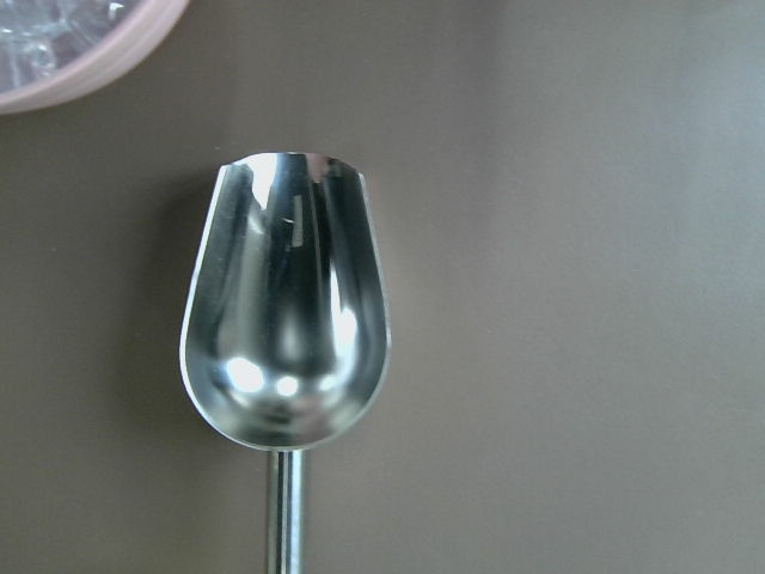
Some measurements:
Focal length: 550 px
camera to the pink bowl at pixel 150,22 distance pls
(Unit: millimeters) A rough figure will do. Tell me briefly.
Somewhere near 200 mm.
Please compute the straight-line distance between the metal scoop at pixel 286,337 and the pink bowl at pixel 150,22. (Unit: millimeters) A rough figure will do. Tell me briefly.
approx 146 mm
